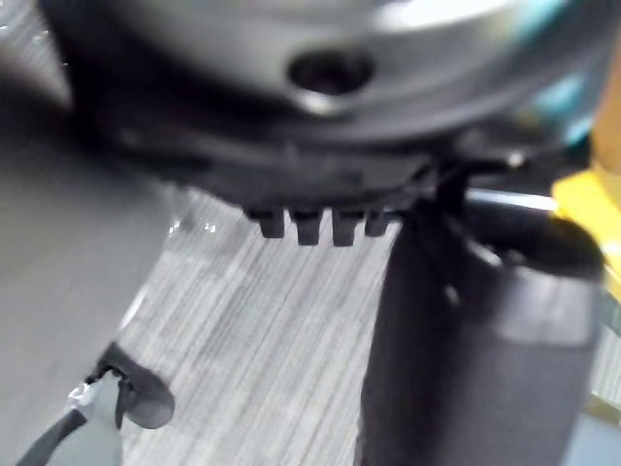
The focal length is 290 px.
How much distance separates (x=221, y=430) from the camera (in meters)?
0.551

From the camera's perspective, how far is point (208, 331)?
558mm

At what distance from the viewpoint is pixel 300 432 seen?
0.580 m

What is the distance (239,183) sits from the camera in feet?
0.199

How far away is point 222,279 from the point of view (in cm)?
57.0

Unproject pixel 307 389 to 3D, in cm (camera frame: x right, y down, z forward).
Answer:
(-3.2, 28.4, 58.8)

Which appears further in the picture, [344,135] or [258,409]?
[258,409]

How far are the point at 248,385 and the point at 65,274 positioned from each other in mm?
571

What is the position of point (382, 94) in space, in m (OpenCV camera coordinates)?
(0.009, -0.023, 0.043)

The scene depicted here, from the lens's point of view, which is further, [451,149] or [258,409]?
[258,409]

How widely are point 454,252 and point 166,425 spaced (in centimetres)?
65.7

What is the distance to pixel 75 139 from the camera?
0.239 feet

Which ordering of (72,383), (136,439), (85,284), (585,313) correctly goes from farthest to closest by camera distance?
(136,439) → (72,383) → (85,284) → (585,313)

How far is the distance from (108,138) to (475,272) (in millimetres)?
67

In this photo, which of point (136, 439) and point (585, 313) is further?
point (136, 439)

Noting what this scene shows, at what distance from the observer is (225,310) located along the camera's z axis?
56.7 centimetres

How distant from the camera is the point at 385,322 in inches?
2.45

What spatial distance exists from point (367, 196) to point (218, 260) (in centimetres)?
55.5

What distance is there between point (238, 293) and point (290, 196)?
545mm

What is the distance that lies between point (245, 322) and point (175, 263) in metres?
0.176

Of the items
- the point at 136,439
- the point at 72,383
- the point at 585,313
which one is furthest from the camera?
the point at 136,439

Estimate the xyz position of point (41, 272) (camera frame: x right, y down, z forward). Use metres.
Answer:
(-0.071, 0.006, 0.072)

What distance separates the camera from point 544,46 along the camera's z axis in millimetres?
36
